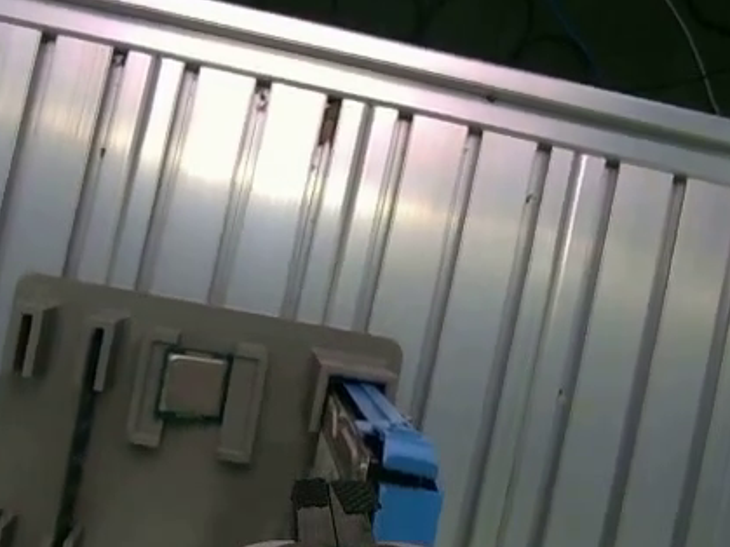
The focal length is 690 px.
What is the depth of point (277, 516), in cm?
36.2
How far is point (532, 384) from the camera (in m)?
0.381
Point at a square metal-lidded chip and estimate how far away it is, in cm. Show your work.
Position in the image: (192, 394)
Endpoints: (188, 418), (197, 354)
Size in the image = sqrt((197 - 188)^2 + (418 - 354)^2) = 65 px
Real size ≈ 3.3 cm
Distance = focal length * real size / size in the image = 690 * 3.3 / 65 = 35.0 cm
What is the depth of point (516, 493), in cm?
37.6
